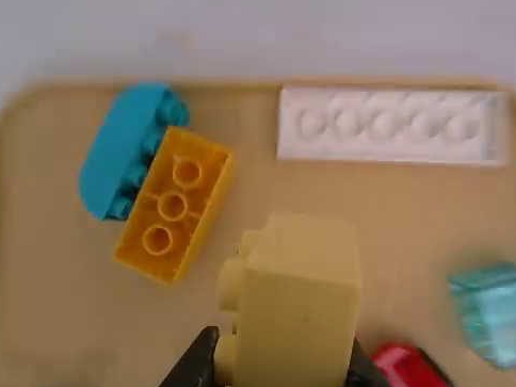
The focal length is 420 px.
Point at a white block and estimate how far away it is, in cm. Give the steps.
Pixel: (390, 127)
Endpoints: (278, 121), (499, 128)
Span in the image = √((499 - 278)² + (128 - 121)²) = 221 px
True span ≈ 9.3 cm
Depth = focal length × true span / span in the image = 420 × 9.3 / 221 = 17.7 cm
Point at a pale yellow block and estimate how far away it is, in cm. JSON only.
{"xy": [295, 349], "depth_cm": 7.4}
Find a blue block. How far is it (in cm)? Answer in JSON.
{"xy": [116, 158], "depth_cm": 17.2}
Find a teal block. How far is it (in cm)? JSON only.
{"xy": [506, 315], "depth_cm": 15.4}
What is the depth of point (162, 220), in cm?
18.1
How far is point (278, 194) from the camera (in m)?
0.195
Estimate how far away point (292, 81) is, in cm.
19.3
